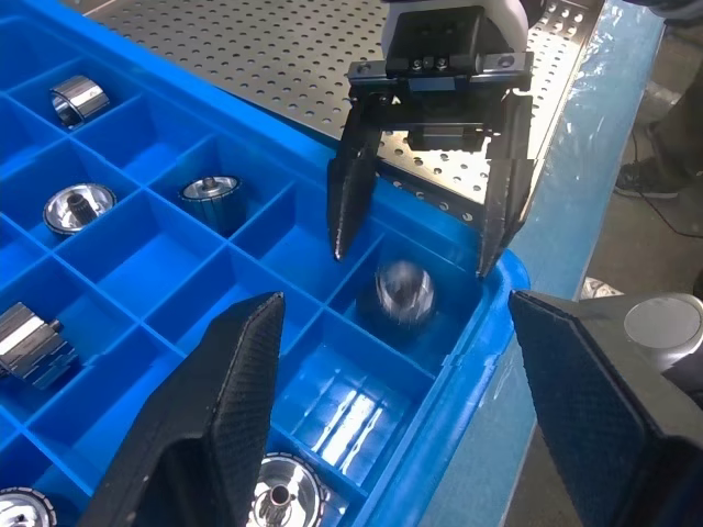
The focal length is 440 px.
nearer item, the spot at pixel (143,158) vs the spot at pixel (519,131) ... the spot at pixel (519,131)
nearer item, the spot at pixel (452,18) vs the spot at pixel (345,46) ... the spot at pixel (452,18)
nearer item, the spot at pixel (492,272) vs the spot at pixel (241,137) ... the spot at pixel (492,272)
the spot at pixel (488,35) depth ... 0.17 m
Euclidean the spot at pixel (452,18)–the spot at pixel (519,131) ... 0.05 m
